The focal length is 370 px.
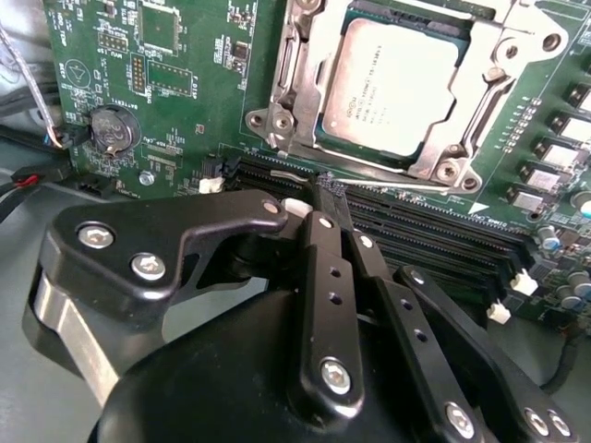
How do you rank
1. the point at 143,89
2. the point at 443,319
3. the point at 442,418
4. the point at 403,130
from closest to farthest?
the point at 442,418
the point at 443,319
the point at 403,130
the point at 143,89

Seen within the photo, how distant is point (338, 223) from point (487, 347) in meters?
0.057

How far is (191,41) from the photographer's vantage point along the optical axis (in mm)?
144

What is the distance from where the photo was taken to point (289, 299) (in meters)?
0.088

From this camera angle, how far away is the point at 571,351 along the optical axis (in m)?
0.162

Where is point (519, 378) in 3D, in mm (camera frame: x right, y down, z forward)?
(55, 39, 88)

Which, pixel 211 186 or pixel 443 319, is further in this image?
pixel 211 186

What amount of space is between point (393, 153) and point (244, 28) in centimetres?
7.6

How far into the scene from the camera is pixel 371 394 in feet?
0.234

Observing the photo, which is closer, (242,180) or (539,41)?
(539,41)

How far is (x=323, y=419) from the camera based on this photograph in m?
0.060

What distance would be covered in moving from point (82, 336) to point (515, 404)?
9.1cm

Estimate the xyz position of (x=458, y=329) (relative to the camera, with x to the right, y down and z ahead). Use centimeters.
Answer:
(4.5, 3.0, 10.0)

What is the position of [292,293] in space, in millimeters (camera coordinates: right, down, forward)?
(-1, 18, 90)

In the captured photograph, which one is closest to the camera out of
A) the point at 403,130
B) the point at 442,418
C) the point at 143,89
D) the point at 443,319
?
the point at 442,418

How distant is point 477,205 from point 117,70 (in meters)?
0.168

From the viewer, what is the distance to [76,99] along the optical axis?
0.171 meters

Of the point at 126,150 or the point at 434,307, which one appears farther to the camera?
the point at 126,150

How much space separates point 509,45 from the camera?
0.118 meters

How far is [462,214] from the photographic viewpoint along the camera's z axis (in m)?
0.162

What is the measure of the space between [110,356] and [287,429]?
0.109ft

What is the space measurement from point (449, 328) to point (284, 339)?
0.052 m

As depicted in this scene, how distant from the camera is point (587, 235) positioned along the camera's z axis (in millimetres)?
155
